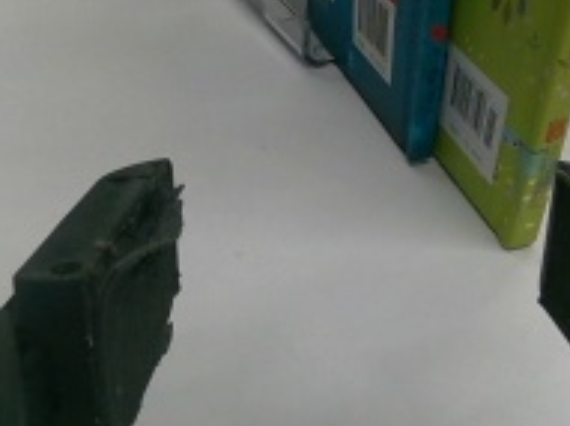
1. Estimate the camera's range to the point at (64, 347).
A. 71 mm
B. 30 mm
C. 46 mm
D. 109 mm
A
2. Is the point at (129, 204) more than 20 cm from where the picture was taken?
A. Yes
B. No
B
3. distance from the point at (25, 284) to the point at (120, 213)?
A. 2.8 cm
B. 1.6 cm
B
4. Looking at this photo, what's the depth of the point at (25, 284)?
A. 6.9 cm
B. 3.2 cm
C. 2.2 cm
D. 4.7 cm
A
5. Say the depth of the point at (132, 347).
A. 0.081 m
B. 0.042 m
A
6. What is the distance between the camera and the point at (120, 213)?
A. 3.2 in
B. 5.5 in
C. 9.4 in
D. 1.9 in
A
